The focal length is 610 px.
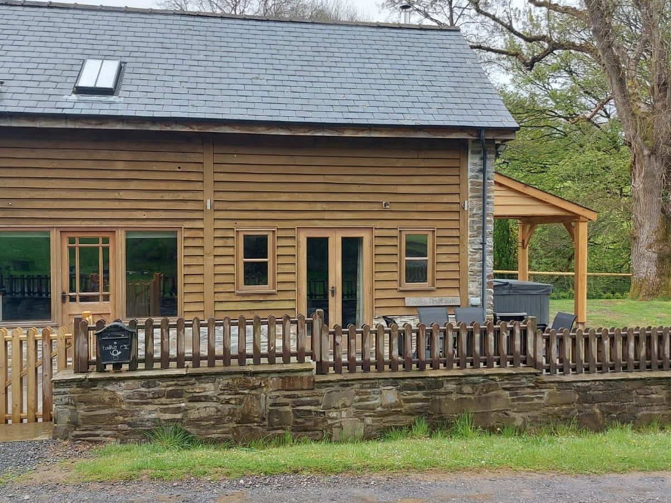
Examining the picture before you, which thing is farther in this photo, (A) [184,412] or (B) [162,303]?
(B) [162,303]

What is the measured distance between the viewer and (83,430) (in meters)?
6.23

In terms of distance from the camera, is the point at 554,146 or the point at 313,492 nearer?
the point at 313,492

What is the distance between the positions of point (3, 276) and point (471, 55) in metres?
9.96

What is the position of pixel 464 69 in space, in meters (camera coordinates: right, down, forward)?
(2.62, -3.70, 12.42)

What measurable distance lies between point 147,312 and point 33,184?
270cm

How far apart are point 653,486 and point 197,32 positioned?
11631 mm

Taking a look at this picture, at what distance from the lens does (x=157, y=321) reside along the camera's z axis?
402 inches

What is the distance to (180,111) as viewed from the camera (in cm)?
972

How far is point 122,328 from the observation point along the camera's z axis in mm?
6362

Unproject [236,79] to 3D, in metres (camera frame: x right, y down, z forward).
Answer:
(-1.81, -3.16, 11.17)

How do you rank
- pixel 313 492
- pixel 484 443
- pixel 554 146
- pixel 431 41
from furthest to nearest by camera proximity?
1. pixel 554 146
2. pixel 431 41
3. pixel 484 443
4. pixel 313 492

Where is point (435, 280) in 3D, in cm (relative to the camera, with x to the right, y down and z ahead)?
(177, 52, 1077)

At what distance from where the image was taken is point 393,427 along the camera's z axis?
690 cm

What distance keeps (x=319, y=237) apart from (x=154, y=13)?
6.70 metres

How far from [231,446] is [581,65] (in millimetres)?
22930

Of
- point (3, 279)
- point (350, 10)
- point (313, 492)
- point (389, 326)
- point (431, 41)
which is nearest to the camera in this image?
point (313, 492)

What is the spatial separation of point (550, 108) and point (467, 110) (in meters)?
16.7

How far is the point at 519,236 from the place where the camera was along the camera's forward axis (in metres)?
15.8

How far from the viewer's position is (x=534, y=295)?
41.0ft

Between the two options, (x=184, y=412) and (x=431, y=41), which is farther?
(x=431, y=41)

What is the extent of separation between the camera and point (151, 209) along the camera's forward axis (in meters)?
10.00

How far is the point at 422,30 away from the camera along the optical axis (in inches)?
551
